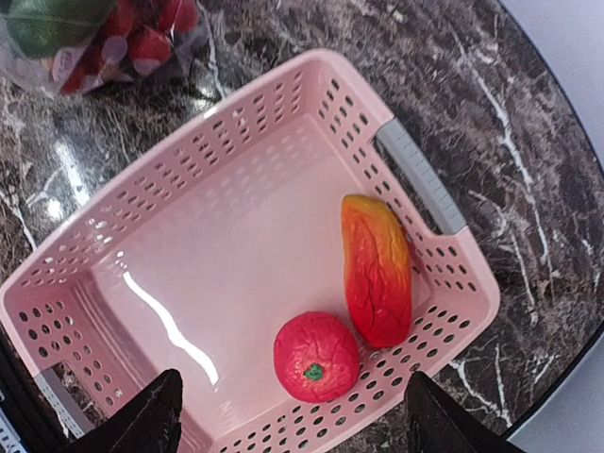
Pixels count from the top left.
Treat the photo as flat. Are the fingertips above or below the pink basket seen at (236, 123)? below
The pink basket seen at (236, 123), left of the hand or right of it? left
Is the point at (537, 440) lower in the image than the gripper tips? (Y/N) Y
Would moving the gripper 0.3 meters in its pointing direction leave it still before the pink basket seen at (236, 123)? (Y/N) N
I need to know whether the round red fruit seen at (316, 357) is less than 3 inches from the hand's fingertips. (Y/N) N
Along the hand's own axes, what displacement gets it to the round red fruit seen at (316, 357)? right: 0.014 meters, down: 0.068 meters, forward: 0.075 meters
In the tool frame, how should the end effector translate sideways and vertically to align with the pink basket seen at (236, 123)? left: 0.038 meters, up: 0.062 meters
